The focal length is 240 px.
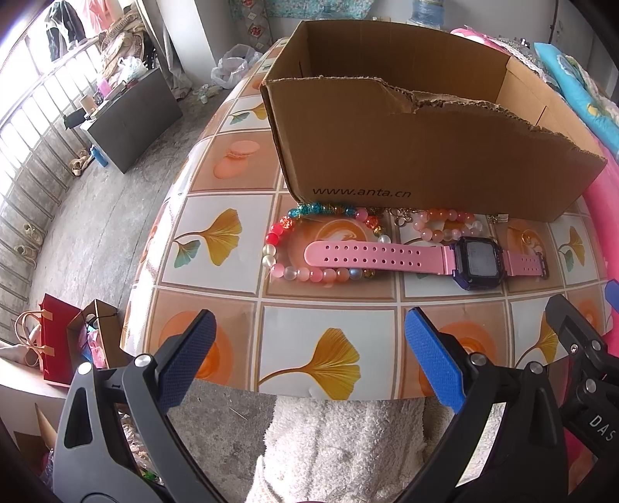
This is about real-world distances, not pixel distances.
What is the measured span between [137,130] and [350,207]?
4.832 ft

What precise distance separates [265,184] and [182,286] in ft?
0.396

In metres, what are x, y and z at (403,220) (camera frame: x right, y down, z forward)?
(0.077, -0.022, 0.188)

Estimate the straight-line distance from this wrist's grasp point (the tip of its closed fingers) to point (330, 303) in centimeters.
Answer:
3.7

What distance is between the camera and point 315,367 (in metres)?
0.146

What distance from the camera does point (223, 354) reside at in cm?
15.3

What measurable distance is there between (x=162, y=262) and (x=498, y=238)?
31.5cm

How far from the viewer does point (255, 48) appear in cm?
136.7

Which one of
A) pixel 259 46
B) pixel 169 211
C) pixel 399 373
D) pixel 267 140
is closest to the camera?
pixel 399 373

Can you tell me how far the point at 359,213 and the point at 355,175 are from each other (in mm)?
36

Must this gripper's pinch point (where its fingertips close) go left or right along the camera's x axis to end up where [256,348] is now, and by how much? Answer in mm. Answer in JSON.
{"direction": "left", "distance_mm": 39}

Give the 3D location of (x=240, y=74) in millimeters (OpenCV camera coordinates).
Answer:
(-470, -1133, 1220)

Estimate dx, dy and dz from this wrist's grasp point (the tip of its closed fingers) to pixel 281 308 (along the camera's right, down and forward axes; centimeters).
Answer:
(-2.1, 1.0, 3.5)

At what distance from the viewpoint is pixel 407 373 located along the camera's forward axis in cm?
13.6

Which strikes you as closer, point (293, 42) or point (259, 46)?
point (293, 42)

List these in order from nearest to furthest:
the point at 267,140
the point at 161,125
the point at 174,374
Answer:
the point at 174,374 < the point at 267,140 < the point at 161,125

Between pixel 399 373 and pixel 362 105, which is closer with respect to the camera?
pixel 362 105

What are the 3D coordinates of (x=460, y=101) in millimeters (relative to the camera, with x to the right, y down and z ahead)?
(80, -78, 91)

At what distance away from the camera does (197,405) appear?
53.2 cm

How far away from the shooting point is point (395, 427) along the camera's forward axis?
0.133 meters

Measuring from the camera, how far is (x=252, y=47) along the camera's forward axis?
4.458 ft

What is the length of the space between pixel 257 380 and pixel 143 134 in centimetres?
152.8

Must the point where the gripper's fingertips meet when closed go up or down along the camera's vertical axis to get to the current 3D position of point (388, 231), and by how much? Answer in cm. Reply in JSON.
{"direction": "up", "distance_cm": 4.7}

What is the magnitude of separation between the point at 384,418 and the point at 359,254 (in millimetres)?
125

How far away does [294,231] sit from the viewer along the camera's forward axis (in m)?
0.193

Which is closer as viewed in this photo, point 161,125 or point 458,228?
point 458,228

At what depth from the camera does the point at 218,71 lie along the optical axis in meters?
1.207
